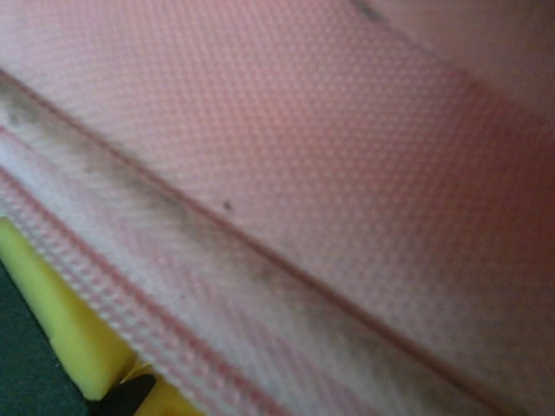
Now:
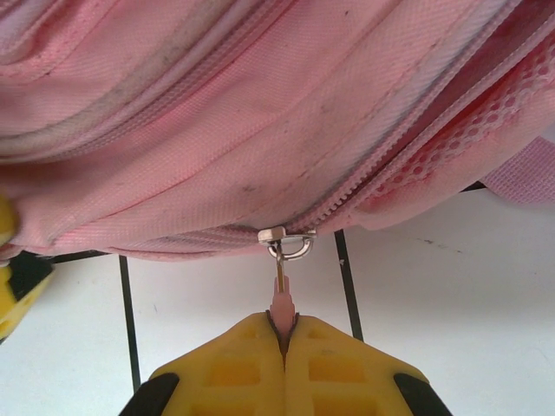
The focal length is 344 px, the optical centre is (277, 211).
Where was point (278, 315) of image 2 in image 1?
moved
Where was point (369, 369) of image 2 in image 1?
on the gripper
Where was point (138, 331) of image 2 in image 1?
out of view
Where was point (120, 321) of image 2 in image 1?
out of view
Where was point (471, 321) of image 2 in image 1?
out of view
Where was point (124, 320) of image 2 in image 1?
out of view
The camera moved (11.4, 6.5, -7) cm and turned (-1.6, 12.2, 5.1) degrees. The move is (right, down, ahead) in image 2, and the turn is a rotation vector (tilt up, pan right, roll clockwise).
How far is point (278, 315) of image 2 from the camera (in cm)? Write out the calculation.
Match in image 1: it moved, so can't triangulate
Estimated depth ≈ 8.7 cm
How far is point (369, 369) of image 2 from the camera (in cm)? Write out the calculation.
Match in image 1: it moves with the camera, so can't triangulate
Estimated depth ≈ 6.4 cm
